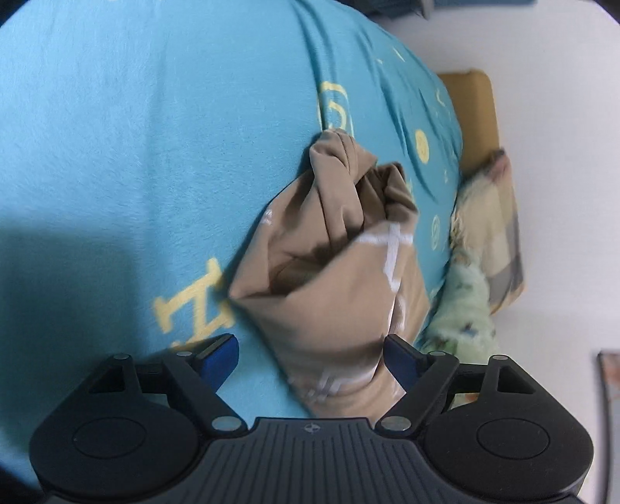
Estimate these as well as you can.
### Which is farther out, point (x=188, y=168) or point (x=267, y=392)?
Options: point (x=267, y=392) | point (x=188, y=168)
point (x=267, y=392)

### If you stretched a string from point (x=529, y=224) straight to point (x=80, y=344), how long would it be?
Options: 209 in | 55 in | 134 in | 86 in
55 in

### Judge whether point (x=80, y=344) lies more than 5 in away from the camera.
Options: Yes | No
No

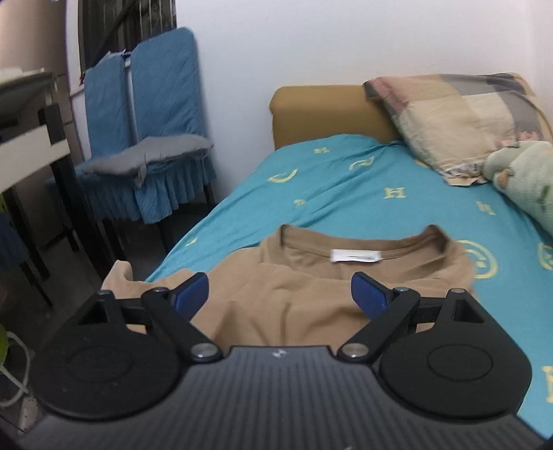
### Which is farther out, point (x=385, y=15) or point (x=288, y=261)?
Options: point (x=288, y=261) | point (x=385, y=15)
point (x=385, y=15)

### If you stretched a string from point (x=288, y=261) straight to point (x=471, y=303), how long would it be?
Options: 15 in | 5 in | 3 in | 9 in
9 in

### Judge whether point (x=447, y=227) lies more than 10 in away from the camera.
Options: Yes | No
Yes

